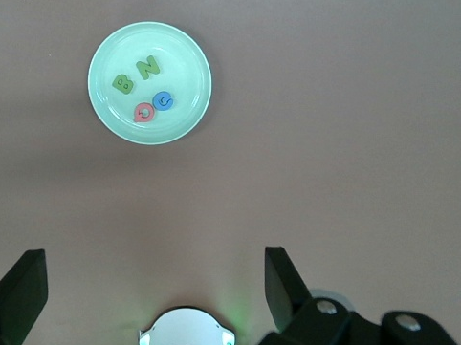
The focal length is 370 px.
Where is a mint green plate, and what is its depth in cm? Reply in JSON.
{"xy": [107, 112], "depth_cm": 61.3}
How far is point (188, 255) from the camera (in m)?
0.69
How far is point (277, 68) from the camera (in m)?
0.60
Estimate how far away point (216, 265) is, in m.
0.69
